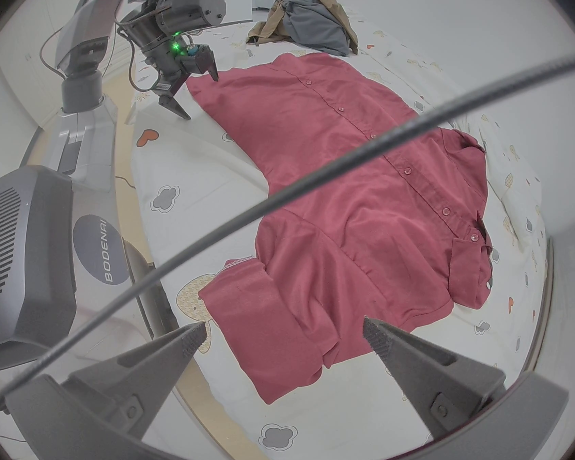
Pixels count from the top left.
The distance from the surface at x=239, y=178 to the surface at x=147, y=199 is 14 centimeters.
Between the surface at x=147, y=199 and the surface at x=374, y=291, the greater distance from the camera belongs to the surface at x=147, y=199.
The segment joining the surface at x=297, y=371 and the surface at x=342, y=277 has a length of 11 centimeters.
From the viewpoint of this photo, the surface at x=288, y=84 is 33 centimeters away.
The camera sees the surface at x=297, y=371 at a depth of 12 centimeters.
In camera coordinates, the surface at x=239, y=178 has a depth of 23 centimeters.
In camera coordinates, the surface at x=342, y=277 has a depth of 18 centimeters.
